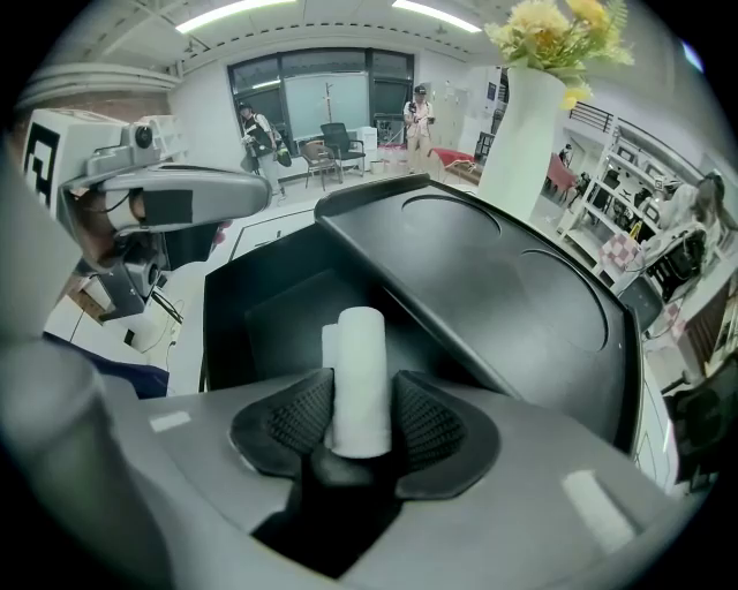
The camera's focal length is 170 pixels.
How far away does the white roll at x=360, y=380 sit from the point where this was shot? roughly 0.086 m
Depth check: which is nearer the camera, point x=404, y=131 or point x=415, y=239? point x=415, y=239
Tell me the distance between the white roll at x=360, y=380 and point x=404, y=131. roughly 4.504 m
